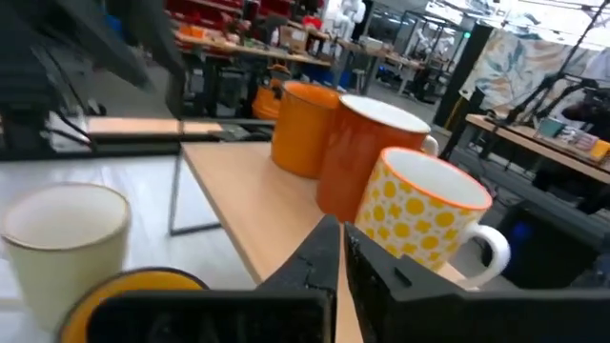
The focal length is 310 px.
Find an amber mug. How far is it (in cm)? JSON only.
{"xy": [291, 149], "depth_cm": 38.0}
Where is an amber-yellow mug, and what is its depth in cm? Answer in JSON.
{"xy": [426, 203], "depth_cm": 20.4}
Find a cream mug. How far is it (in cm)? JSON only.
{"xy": [67, 222], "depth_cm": 26.1}
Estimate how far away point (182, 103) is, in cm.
268.6
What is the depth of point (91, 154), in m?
0.54
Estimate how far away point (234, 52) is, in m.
2.97
